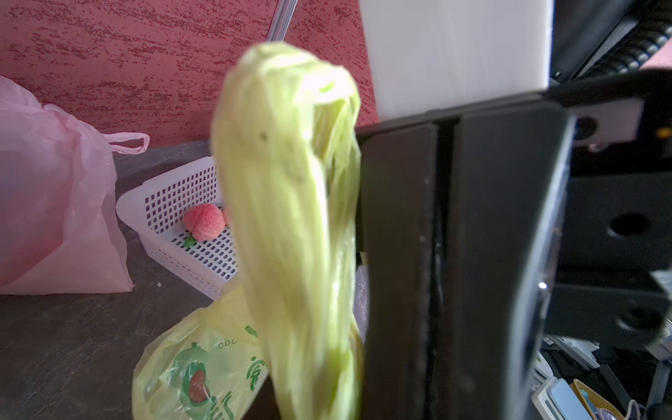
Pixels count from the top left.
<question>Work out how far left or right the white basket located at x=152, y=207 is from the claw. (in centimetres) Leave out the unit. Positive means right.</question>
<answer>-28.6</answer>
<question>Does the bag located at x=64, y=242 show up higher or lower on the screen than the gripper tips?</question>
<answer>Higher.</answer>
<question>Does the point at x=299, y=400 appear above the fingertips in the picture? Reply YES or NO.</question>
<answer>NO.</answer>
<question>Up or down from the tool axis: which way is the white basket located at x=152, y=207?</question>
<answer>down</answer>
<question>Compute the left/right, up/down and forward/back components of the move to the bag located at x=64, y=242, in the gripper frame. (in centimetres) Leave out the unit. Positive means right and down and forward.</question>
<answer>-29.4, 5.9, 15.1</answer>
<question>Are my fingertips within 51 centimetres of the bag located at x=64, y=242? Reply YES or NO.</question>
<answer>YES.</answer>
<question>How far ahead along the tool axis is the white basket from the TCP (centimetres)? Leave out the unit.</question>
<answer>27.2</answer>
